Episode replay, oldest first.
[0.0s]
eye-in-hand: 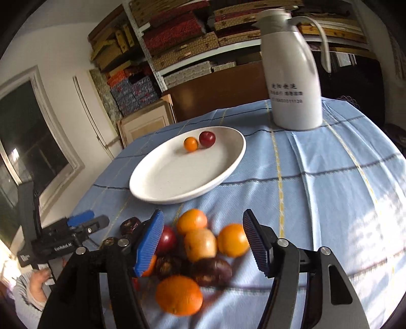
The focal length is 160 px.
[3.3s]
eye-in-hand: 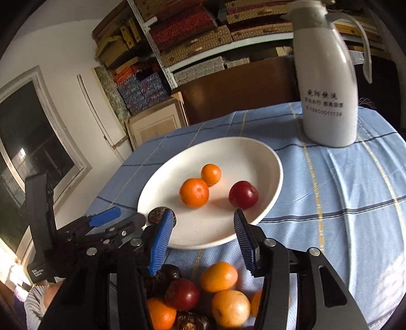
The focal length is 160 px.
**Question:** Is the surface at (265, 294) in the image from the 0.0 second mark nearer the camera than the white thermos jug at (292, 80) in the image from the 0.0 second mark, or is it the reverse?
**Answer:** The surface at (265, 294) in the image from the 0.0 second mark.

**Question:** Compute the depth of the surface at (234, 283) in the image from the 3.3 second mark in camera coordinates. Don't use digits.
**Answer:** Fourteen centimetres.

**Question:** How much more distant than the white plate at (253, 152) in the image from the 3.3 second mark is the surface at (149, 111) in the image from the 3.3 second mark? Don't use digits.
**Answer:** Ninety-one centimetres.

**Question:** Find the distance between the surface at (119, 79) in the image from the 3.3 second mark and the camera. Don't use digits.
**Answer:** One hundred eighteen centimetres.

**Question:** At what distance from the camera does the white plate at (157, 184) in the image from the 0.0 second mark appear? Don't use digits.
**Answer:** Thirty-two centimetres.

